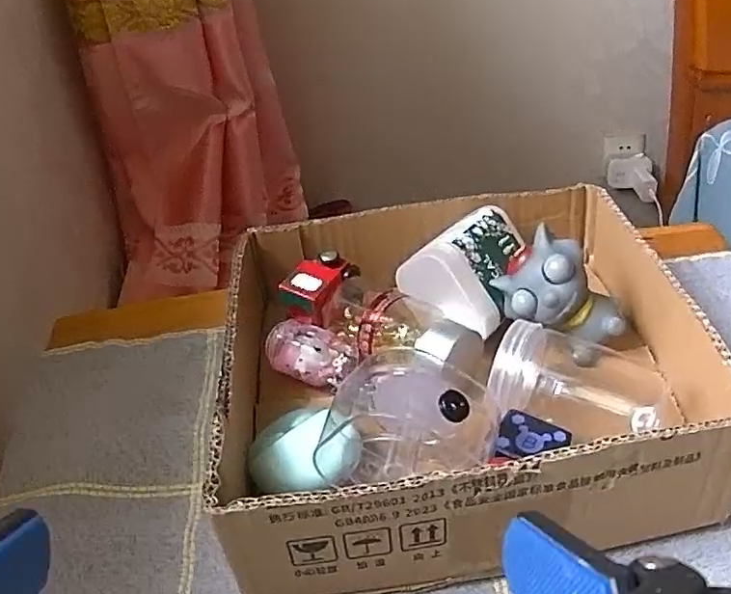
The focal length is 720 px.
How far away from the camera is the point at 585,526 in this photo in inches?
11.97

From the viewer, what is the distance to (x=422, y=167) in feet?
4.15

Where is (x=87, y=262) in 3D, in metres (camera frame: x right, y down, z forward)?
(-0.331, -0.044, 0.817)

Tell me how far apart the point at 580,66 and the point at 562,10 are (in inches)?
4.22

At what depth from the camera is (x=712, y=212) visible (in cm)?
104.3

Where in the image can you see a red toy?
(311, 284)

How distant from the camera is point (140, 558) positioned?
34.3cm

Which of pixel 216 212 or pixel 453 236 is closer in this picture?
pixel 453 236

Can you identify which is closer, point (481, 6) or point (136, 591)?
point (136, 591)

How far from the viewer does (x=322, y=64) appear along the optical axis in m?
1.14

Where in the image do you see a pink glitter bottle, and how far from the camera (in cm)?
(315, 352), 41.2 cm

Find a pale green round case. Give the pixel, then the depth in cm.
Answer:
[301, 458], 34.4 cm

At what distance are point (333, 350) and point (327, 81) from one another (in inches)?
33.26

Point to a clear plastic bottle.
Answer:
[576, 376]

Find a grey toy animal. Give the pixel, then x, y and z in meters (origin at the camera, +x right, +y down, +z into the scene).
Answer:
(556, 299), at (0.107, 0.000, 0.393)

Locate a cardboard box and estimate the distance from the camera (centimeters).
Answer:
(479,540), 30.2 centimeters

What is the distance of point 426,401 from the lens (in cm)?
30.1

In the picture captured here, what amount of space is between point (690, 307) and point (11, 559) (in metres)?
0.34

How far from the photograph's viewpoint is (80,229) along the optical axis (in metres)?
0.81

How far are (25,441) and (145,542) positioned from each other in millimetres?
129

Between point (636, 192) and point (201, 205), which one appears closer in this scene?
point (201, 205)

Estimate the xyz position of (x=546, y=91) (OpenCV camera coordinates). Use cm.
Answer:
(32.4, -36.4, 121.3)

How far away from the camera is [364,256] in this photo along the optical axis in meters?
0.50
